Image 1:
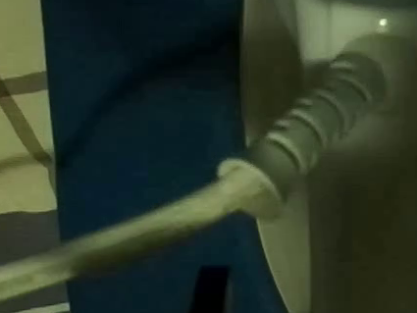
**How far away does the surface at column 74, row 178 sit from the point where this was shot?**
0.364 m

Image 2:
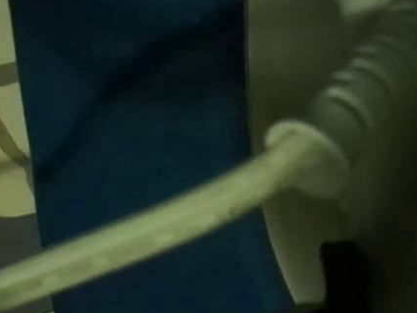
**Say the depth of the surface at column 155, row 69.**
0.295 m

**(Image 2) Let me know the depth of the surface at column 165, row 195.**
0.322 m

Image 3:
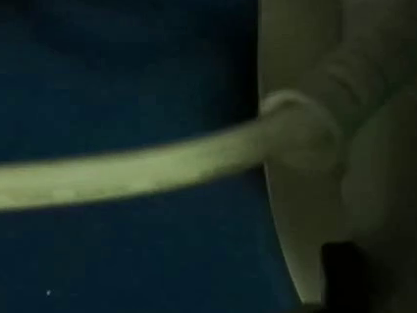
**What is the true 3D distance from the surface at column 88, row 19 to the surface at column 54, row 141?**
0.059 m

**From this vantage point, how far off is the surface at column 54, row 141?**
0.326 m

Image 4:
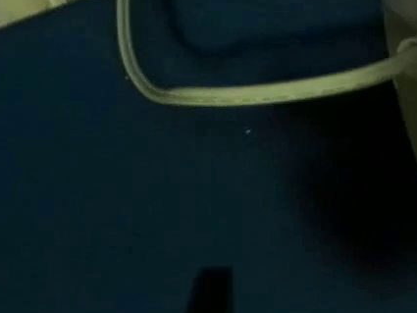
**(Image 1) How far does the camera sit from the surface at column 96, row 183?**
0.360 m

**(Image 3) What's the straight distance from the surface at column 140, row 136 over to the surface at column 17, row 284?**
0.107 m

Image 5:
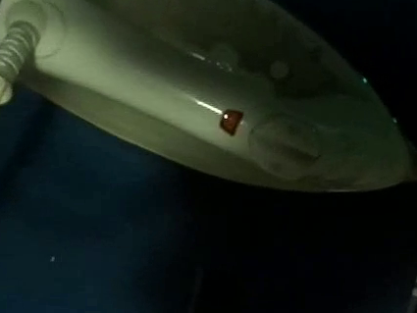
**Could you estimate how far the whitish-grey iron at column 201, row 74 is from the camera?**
0.327 m

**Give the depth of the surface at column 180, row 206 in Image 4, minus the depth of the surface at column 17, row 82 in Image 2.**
0.160 m

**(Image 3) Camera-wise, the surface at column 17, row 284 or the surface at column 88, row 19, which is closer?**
The surface at column 88, row 19

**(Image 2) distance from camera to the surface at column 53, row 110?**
0.318 m

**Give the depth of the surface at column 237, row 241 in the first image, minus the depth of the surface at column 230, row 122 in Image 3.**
0.050 m

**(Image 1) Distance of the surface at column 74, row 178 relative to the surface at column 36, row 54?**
0.062 m

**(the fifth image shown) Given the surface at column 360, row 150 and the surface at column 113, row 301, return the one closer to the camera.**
The surface at column 360, row 150

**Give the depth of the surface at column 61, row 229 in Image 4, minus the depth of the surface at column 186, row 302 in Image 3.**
0.170 m

